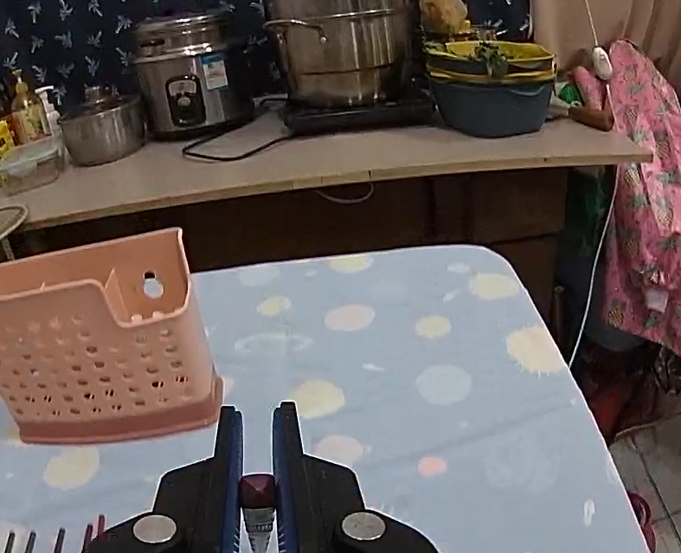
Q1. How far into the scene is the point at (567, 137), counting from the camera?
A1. 875 mm

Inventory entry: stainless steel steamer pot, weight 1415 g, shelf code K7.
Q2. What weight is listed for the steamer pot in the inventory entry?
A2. 1415 g

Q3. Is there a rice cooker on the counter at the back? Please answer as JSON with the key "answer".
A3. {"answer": "yes"}

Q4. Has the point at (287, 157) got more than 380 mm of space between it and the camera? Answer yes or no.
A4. yes

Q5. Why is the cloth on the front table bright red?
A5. It's actually light blue.

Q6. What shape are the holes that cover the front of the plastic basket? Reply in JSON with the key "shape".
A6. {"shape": "round"}

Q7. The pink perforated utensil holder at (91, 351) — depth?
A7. 356 mm

